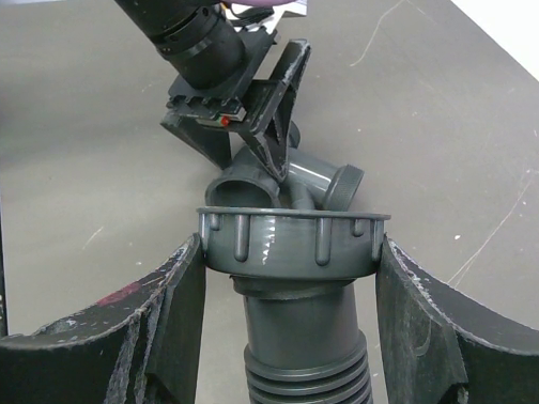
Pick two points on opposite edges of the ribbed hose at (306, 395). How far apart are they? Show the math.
Real size ≈ 4.1 cm
Opposite edges: (251, 402), (370, 388)
Size in the image = sqrt((370 - 251)^2 + (402 - 388)^2) = 120 px
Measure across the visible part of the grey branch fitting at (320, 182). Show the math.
Real size ≈ 6.5 cm
Opposite edges: (289, 173), (355, 193)
Size in the image = sqrt((355 - 289)^2 + (193 - 173)^2) = 69 px
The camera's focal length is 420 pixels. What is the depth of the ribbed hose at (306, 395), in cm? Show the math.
Distance from the camera = focal length * real size / size in the image = 420 * 4.1 / 120 = 14.3 cm
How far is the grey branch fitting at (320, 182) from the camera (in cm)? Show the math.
Distance from the camera = focal length * real size / size in the image = 420 * 6.5 / 69 = 39.6 cm
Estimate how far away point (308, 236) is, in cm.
12.3
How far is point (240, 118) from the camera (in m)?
0.315
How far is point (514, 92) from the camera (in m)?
0.602
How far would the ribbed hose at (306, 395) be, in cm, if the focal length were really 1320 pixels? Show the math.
Distance from the camera = focal length * real size / size in the image = 1320 * 4.1 / 120 = 45.1 cm
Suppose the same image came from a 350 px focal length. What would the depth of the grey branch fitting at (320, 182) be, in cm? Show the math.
Distance from the camera = focal length * real size / size in the image = 350 * 6.5 / 69 = 33.0 cm
